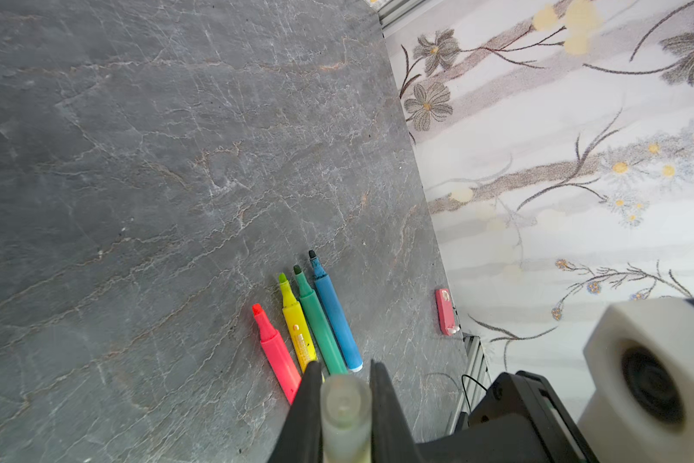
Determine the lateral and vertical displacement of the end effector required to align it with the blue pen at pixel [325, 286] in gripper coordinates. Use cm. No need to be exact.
2 left and 9 down
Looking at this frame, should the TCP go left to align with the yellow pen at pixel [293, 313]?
Yes.
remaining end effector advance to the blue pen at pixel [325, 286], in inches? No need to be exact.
6
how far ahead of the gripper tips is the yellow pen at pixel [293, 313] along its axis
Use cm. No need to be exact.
11
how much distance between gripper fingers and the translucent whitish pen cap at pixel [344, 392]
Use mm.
18
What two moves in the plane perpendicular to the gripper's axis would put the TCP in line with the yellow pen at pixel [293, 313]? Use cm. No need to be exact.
4 left and 9 down
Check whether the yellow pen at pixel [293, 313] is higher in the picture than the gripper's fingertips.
Yes.
